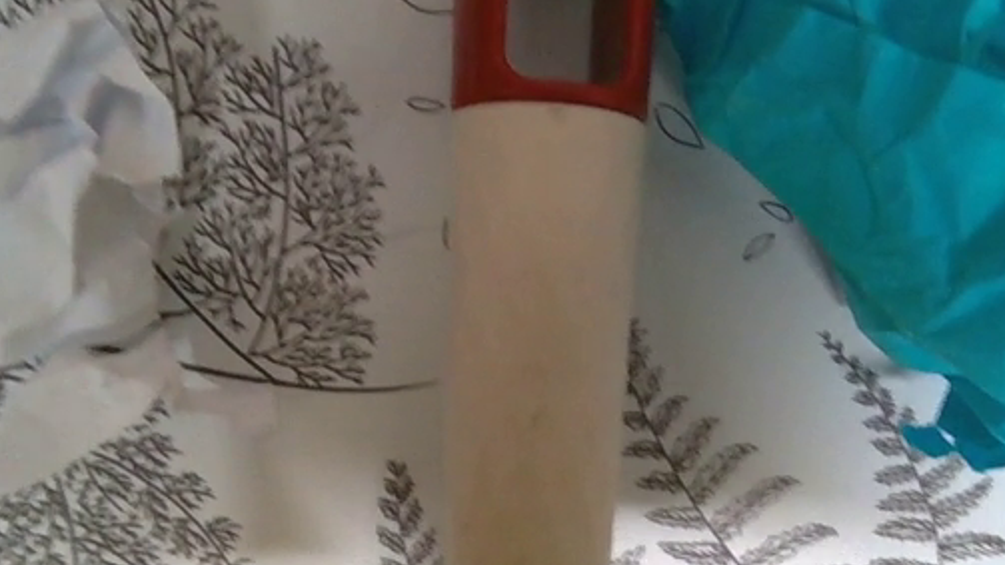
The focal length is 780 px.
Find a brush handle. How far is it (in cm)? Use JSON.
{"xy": [550, 172], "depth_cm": 8.5}
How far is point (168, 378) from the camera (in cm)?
9.2
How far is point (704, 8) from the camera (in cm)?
9.4
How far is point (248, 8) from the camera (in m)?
0.100
